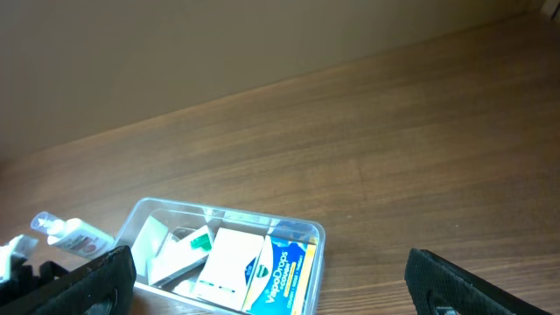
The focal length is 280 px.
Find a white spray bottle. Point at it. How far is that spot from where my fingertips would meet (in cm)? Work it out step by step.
Where the fingertips would meet: pixel (276, 260), depth ≈ 9.5 cm
White spray bottle: pixel (74, 236), depth ≈ 48.5 cm
Ahead = object depth - fingertip depth = 48.5 - 9.5 = 39.0 cm
Right of the fingertips ≈ -34.9 cm
Down from the fingertips ≈ 10.4 cm
Straight-line distance = √(ahead² + right² + down²) = √(39.0² + (-34.9)² + 10.4²) = 53.4 cm
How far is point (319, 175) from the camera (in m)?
0.527
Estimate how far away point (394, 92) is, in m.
0.605
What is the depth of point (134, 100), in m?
0.737
